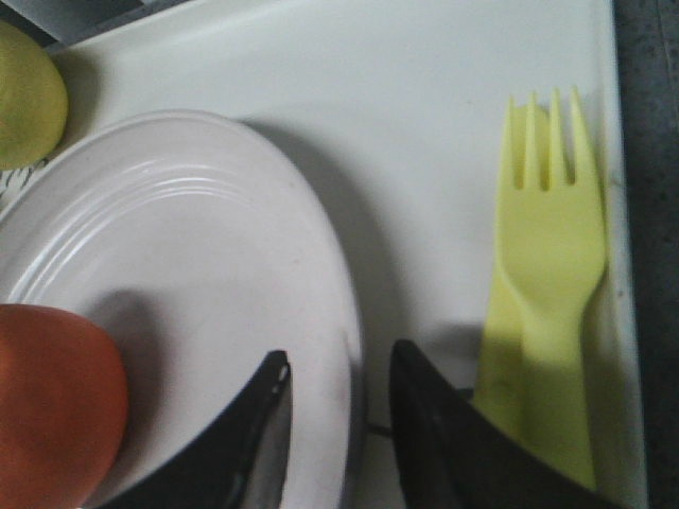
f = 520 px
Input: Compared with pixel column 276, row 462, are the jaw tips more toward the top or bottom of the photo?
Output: Top
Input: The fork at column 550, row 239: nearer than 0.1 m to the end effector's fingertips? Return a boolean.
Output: True
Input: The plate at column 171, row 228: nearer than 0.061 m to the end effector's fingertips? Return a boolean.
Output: False
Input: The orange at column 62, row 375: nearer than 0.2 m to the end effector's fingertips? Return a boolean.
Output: True
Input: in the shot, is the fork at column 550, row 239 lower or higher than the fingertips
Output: Higher
